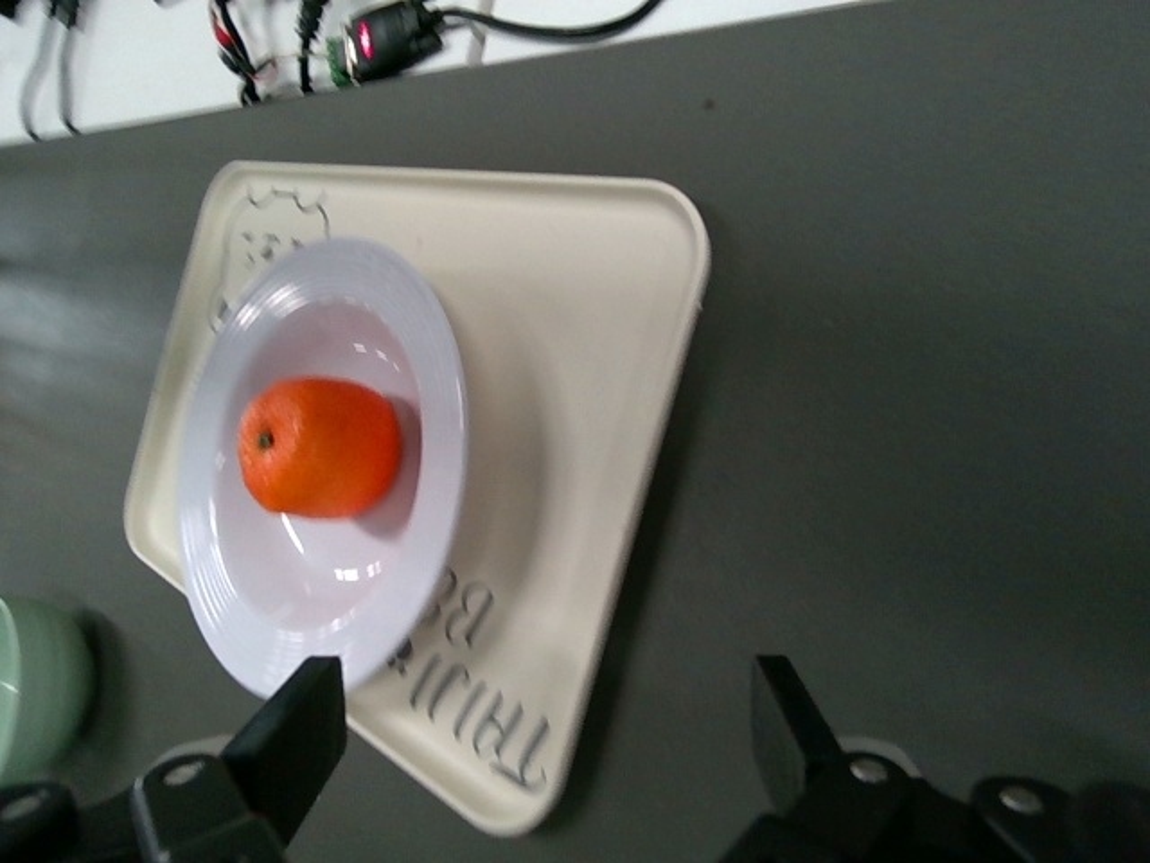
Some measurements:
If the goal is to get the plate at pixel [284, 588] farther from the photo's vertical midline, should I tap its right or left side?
right
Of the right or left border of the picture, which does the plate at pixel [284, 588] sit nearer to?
left
